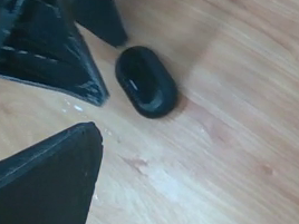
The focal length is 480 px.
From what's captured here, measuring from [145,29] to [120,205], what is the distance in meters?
0.15

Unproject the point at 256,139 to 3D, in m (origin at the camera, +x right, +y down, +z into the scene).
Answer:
(0.088, 0.023, 0.383)

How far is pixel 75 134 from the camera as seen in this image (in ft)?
0.47

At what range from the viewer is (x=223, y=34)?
40.6cm

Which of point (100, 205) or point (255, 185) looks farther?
point (100, 205)

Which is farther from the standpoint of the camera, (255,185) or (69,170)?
(255,185)

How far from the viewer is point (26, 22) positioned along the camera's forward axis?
323 mm

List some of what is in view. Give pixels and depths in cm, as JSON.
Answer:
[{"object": "black case", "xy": [147, 83], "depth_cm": 40.1}]

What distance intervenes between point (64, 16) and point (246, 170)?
0.598 ft

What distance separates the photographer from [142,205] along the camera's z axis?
413mm

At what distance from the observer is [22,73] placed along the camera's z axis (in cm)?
34.7

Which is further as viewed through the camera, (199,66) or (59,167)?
(199,66)

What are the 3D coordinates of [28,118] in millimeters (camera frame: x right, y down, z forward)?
(-104, 5, 464)

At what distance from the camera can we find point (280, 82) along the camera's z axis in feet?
1.25

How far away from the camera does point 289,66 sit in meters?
0.38

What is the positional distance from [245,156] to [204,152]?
0.03 m

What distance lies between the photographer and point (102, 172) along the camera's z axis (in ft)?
1.41

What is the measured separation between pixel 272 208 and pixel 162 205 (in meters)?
0.09
